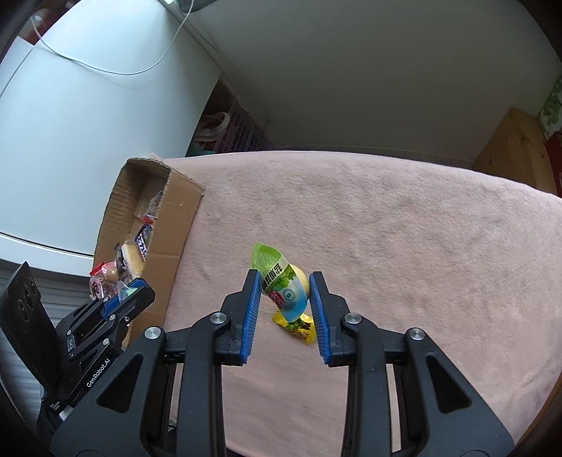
Operator: By what amount is the point at 122,100 deeper than the point at 213,199 (centimeters)?
Robot: About 4.2 cm.
Operator: Is it the case that the point at 202,75 lies farther from the camera than the point at 259,247?
Robot: Yes.
Operator: Estimate the camera's range to the point at 188,231. [centimeters]
Robot: About 26.8 cm.
Operator: How far is the point at 202,75 away from the point at 431,127 (centimeters)?
Robot: About 77.8 cm.
